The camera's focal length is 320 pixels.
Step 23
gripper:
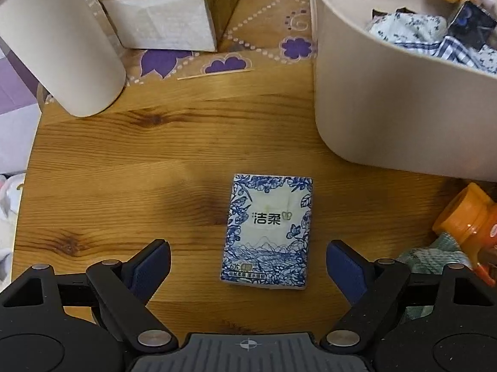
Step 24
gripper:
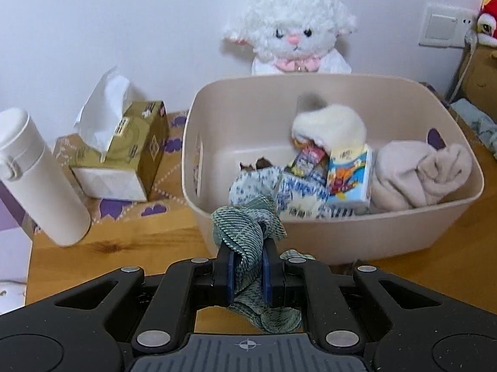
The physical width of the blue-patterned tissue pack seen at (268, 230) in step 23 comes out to 46 millimetres.
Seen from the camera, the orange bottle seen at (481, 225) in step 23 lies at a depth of 144 millimetres.
